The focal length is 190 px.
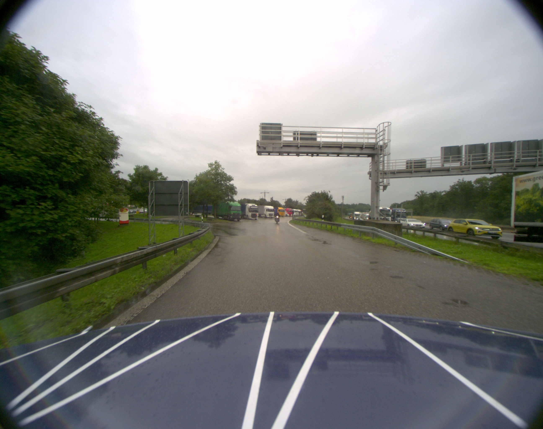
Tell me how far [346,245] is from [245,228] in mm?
13536

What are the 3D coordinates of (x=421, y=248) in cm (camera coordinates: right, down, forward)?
(656, 140, 838)

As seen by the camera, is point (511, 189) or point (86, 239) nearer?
point (86, 239)

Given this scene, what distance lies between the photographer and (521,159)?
17.3 meters

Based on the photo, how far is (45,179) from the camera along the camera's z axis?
415 cm

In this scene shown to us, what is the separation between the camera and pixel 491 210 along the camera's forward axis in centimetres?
7897

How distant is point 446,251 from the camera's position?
24.8 feet

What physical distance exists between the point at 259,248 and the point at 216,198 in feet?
84.7

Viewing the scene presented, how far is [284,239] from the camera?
40.2 ft

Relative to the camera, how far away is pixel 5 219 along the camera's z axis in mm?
4302

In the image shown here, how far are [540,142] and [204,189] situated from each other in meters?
38.7

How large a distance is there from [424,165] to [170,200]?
2344 centimetres

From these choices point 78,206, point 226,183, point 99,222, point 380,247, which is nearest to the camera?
point 78,206

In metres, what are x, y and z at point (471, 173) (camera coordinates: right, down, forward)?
(18.47, -4.02, 17.69)

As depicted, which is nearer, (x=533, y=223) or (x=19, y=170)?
(x=19, y=170)

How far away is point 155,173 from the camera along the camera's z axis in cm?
4411

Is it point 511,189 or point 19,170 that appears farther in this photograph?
point 511,189

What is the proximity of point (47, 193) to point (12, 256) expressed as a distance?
1460 mm

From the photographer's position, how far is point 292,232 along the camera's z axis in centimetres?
1607

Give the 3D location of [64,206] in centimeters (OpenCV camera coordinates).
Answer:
(-506, -25, 463)

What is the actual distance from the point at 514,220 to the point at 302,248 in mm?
12754

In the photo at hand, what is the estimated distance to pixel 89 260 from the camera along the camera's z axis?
16.2 metres

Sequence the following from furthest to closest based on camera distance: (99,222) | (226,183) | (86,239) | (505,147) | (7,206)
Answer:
(226,183) → (505,147) → (99,222) → (86,239) → (7,206)
